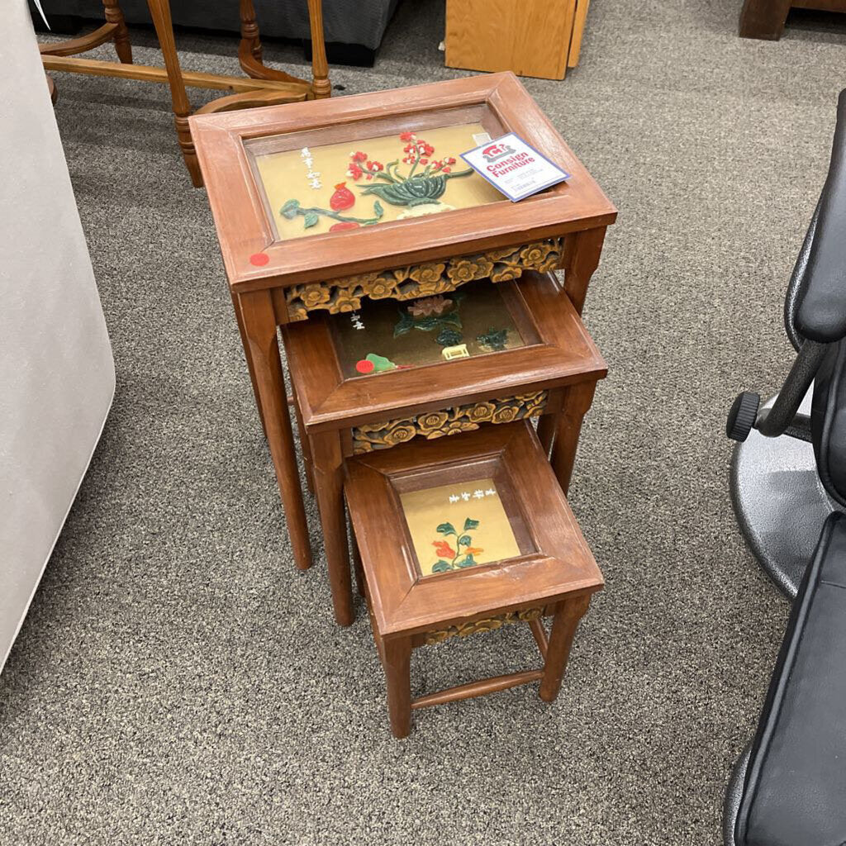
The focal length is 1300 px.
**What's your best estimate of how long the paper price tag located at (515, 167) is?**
around 14 centimetres

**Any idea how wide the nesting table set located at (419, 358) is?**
around 44 centimetres

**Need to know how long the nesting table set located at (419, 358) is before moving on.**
around 80 centimetres

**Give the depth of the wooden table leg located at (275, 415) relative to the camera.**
around 180 centimetres

